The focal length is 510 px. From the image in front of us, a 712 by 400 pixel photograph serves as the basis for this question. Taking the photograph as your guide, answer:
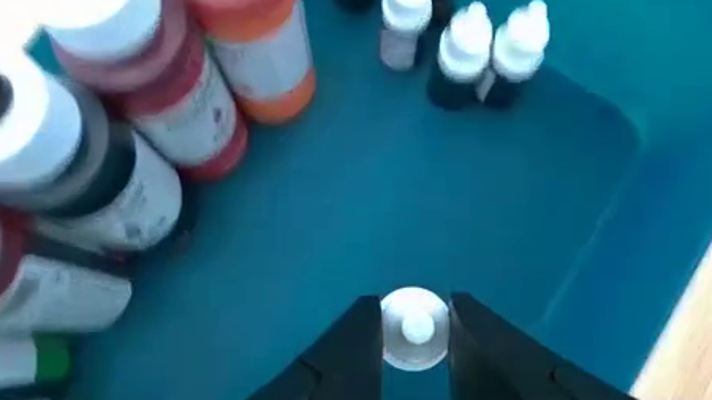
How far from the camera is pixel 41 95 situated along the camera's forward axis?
0.108m

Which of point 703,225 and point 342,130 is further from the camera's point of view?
point 342,130

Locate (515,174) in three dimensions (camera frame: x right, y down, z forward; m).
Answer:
(0.064, -0.010, 0.203)

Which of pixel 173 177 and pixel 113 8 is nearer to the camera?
pixel 113 8

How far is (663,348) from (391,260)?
108 mm

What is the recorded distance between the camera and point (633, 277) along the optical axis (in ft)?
0.507

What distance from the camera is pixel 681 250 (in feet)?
0.454

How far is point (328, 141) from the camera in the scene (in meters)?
0.208

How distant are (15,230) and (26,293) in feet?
0.059

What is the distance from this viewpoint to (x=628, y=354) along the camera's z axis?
12.8 centimetres

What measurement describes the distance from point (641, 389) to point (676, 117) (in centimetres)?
10.3

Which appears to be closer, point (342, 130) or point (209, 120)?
point (209, 120)

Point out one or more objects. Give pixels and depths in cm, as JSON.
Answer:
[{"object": "small white-capped bottle", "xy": [413, 329], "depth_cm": 10.3}]

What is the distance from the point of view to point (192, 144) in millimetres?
169

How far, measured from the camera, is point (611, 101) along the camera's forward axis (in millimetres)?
210

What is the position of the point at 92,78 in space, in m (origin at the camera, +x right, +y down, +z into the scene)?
(-0.063, -0.029, 0.126)

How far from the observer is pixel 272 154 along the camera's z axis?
206mm

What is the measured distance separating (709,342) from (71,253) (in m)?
0.221
